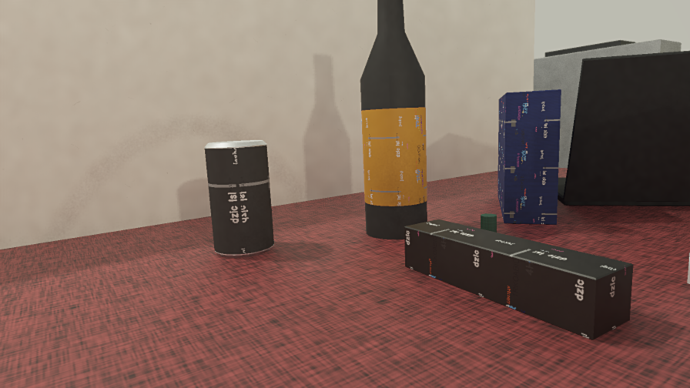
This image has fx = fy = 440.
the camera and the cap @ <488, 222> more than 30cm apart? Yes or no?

yes

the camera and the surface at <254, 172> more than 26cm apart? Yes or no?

yes

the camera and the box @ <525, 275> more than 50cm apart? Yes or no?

no

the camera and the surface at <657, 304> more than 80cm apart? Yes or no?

no

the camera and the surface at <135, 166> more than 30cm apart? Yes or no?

yes

